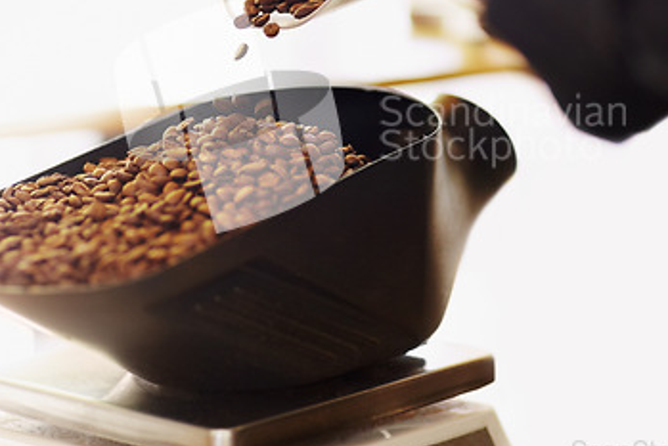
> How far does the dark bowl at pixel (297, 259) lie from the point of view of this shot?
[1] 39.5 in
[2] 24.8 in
[2]
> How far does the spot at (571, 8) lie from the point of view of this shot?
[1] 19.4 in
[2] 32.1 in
[1]
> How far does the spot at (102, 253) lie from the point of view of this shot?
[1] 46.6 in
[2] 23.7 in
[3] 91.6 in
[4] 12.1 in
[2]
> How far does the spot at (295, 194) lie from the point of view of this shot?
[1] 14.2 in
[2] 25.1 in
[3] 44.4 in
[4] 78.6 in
[2]
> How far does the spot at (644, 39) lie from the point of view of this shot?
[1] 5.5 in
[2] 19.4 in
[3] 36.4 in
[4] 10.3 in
[2]
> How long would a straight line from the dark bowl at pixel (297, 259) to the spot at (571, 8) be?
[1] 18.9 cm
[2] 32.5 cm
[1]
